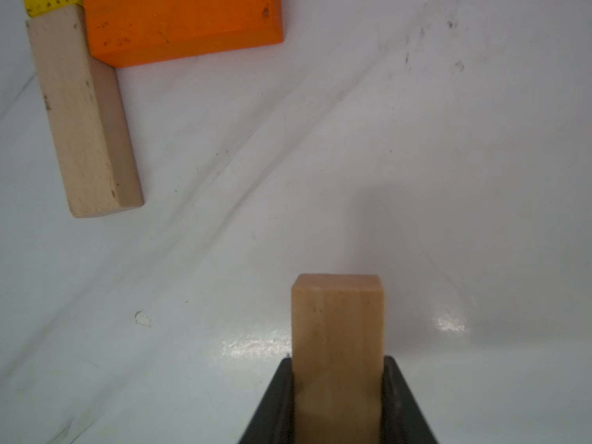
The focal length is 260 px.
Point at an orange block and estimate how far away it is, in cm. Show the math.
Pixel: (138, 31)
Endpoints: (87, 33), (282, 33)
Span in the image = 282 - 87 = 195 px
Real span ≈ 9.1 cm
Depth = focal length · real span / span in the image = 260 · 9.1 / 195 = 12.1 cm
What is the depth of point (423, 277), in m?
0.126
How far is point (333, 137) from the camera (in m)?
0.125
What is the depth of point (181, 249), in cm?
13.8
